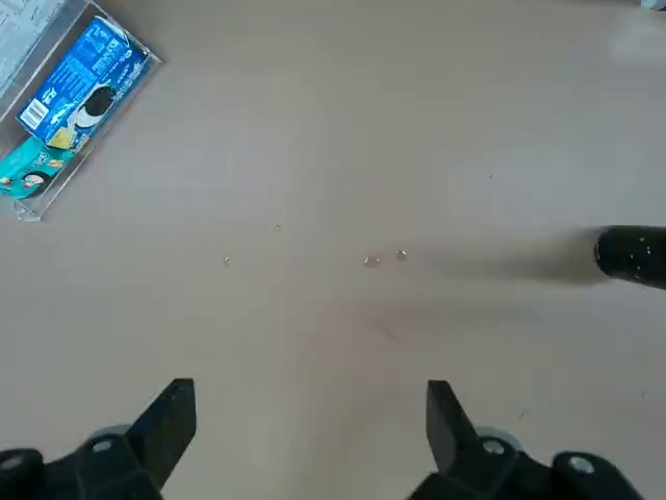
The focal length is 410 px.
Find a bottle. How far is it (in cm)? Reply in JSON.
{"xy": [630, 252], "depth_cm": 56.9}
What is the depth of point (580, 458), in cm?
9.1
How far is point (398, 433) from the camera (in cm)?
67.1
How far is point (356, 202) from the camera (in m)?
0.626
